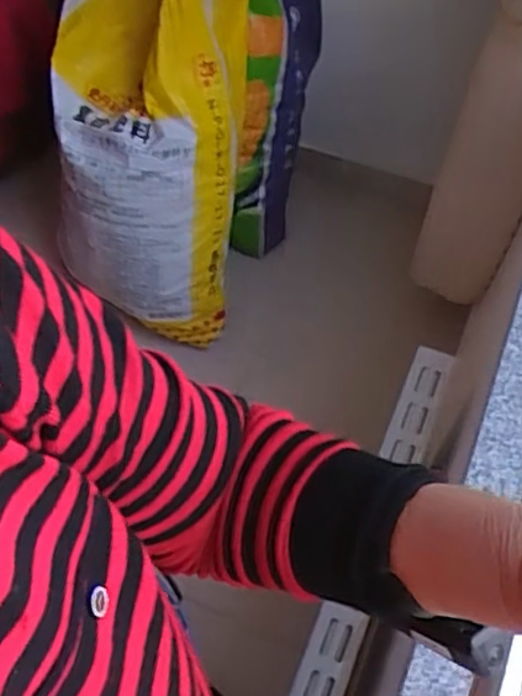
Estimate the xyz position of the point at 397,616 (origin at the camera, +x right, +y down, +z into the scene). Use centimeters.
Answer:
(6.6, 13.0, 36.1)

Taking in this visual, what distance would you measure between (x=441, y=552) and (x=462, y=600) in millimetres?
21

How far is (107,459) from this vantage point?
33.3 centimetres

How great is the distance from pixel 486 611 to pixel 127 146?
116.3 cm

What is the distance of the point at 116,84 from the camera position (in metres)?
1.375

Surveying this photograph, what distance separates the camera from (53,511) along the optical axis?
0.277 metres

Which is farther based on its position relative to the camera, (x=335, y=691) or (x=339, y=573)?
(x=335, y=691)

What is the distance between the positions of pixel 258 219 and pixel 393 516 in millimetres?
1406

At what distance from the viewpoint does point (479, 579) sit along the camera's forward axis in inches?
12.07

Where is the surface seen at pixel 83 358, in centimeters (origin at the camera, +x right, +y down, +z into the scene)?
(-7.2, 0.4, 30.5)

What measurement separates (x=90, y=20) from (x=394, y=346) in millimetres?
1040

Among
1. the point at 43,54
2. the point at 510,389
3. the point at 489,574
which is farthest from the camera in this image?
the point at 43,54

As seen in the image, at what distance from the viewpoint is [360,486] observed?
373mm

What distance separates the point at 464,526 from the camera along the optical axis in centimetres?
32.4

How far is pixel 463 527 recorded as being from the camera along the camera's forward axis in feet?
1.061

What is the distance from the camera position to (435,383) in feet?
3.743

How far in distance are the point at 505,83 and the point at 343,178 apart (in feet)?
1.758

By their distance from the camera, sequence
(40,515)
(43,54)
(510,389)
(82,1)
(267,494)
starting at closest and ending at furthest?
(40,515), (267,494), (510,389), (82,1), (43,54)

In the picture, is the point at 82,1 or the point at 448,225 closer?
the point at 82,1

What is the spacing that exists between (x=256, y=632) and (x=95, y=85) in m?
1.014

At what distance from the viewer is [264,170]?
5.261 feet

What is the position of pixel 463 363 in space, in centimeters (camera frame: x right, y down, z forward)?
(43.3, 3.3, 161.0)

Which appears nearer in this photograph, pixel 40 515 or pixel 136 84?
pixel 40 515
